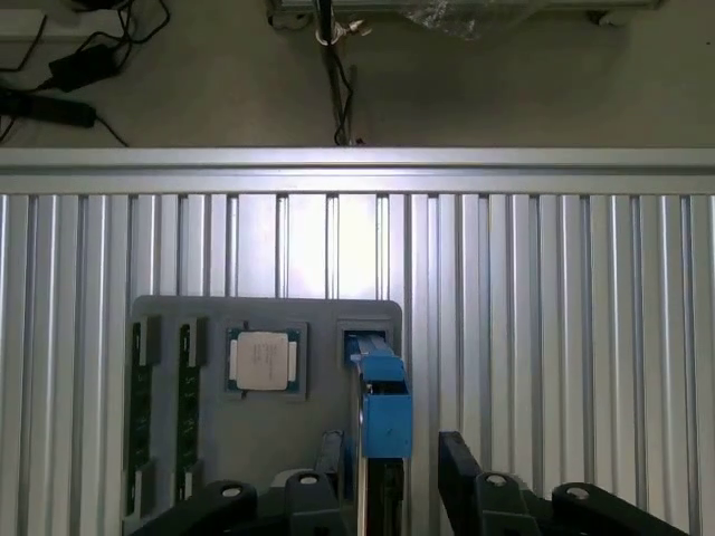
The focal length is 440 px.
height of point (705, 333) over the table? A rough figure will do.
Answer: 0 cm
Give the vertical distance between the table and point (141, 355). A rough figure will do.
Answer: 3 cm
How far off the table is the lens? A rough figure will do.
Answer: 34 cm
